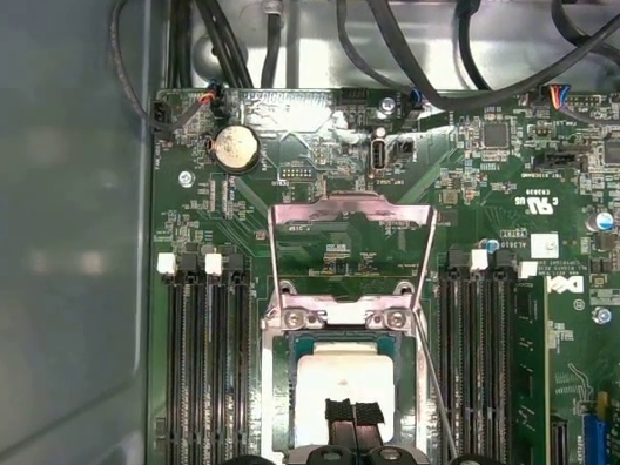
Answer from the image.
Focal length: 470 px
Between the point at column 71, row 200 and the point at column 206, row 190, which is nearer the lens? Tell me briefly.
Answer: The point at column 71, row 200, it seems.
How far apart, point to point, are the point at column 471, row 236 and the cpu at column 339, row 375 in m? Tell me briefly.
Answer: Straight line: 0.090 metres.
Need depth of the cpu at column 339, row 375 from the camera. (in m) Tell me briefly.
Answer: 0.207 metres.
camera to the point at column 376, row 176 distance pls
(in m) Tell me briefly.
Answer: Roughly 0.222 metres.
